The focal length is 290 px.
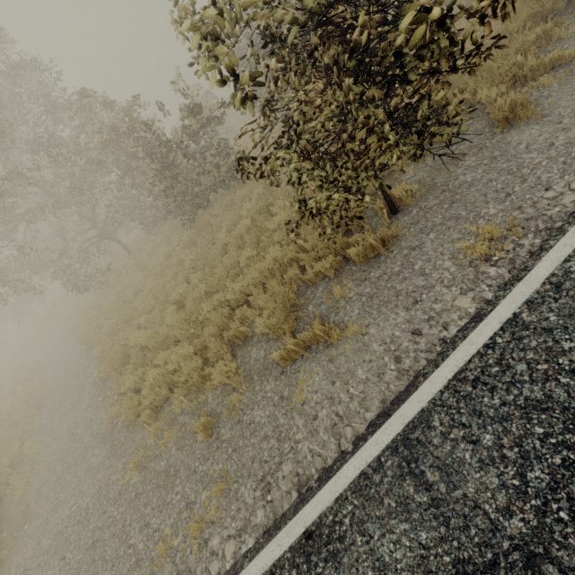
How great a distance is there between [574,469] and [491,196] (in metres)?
3.48

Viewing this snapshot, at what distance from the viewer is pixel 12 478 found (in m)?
8.62

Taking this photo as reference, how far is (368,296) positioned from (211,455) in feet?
11.2

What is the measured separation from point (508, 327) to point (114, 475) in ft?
22.9

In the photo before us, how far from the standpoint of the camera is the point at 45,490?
7242 millimetres

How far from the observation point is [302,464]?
340 cm

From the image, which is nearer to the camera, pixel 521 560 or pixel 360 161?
pixel 521 560

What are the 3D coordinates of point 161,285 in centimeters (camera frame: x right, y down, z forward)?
(-450, -8, 1025)

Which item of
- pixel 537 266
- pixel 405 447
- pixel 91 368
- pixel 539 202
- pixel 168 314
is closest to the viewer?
pixel 405 447

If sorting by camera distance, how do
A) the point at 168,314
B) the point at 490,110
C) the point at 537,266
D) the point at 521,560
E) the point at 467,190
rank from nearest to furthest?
the point at 521,560
the point at 537,266
the point at 467,190
the point at 490,110
the point at 168,314

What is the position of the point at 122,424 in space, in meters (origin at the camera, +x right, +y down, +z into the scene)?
(-3.97, 3.30, 6.92)

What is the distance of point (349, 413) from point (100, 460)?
6313mm

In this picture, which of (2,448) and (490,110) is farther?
(2,448)

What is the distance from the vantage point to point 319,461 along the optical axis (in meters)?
3.30

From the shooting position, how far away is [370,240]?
4.54m

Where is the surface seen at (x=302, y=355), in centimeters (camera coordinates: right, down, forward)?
(23, 106, 450)

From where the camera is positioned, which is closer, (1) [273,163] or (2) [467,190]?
(1) [273,163]

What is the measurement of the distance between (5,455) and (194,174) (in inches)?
477

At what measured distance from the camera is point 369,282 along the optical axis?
4566mm

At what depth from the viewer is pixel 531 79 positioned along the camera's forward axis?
5.19 meters

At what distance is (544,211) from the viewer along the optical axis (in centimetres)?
348

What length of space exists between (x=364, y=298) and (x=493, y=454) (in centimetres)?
246

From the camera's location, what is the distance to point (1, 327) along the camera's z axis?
31.8m
